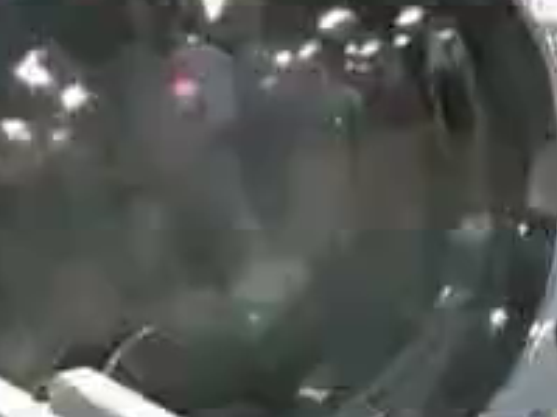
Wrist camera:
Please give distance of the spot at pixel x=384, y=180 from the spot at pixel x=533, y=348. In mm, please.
154 mm
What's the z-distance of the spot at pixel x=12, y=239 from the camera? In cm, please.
57.5 cm
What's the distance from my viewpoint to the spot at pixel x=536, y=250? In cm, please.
65.1 cm
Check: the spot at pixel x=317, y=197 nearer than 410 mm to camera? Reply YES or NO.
NO
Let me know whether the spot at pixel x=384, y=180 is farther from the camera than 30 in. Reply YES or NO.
NO
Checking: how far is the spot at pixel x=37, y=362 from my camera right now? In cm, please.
57.7 cm
